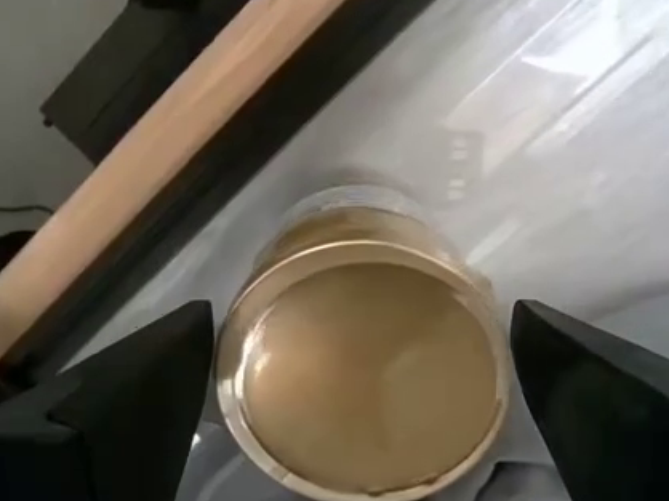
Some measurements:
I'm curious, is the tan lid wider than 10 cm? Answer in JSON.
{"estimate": false}

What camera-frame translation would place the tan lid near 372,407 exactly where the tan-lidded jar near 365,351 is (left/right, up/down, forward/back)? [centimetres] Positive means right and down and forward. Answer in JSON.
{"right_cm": -0.1, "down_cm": -1.2, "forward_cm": -0.2}

